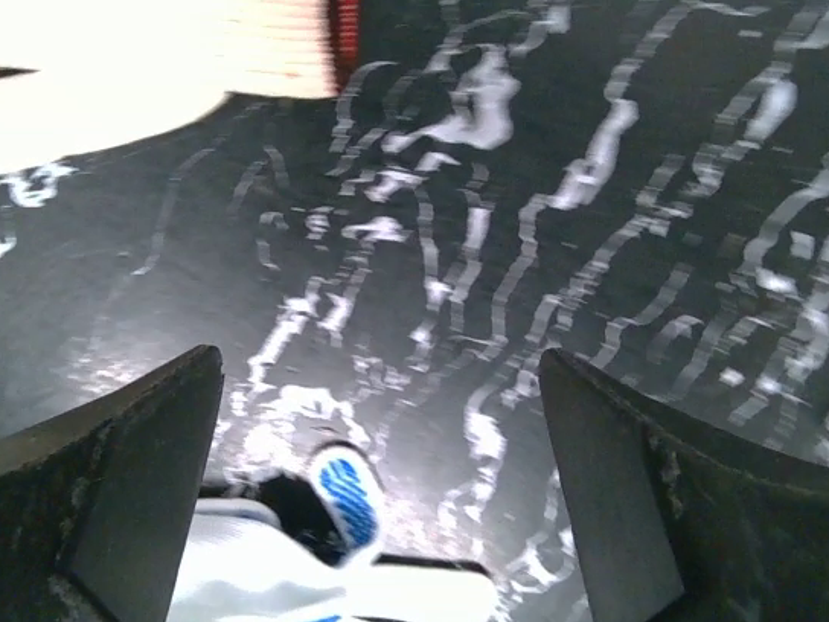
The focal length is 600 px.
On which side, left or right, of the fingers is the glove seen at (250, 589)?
Left
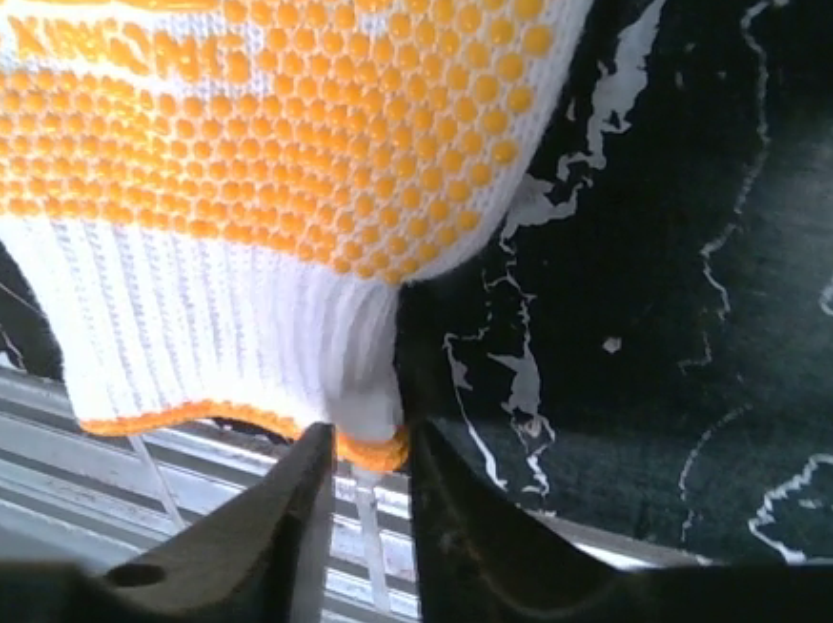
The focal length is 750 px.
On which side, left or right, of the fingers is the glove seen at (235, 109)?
Left
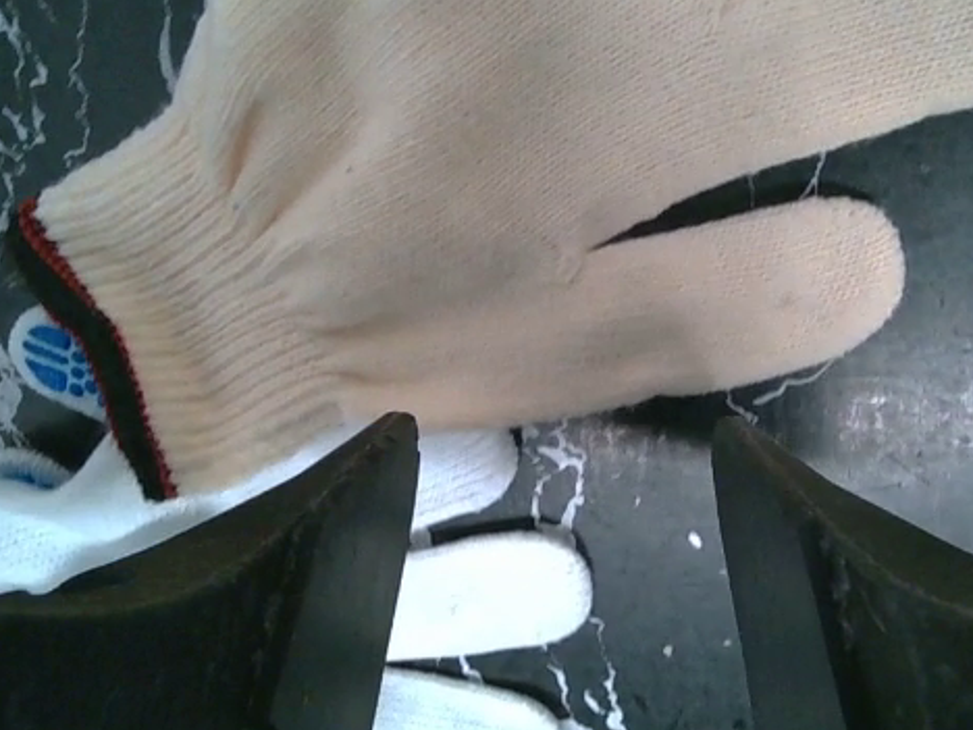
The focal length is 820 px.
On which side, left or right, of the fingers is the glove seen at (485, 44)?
Left
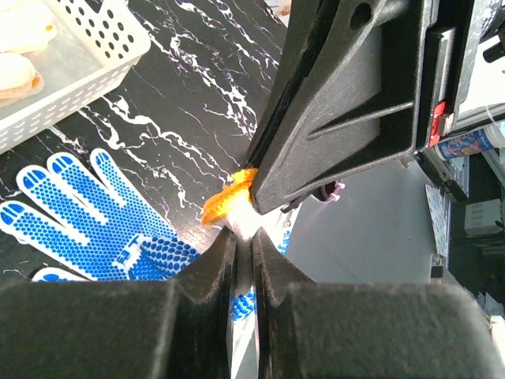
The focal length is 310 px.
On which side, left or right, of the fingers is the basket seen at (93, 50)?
Left
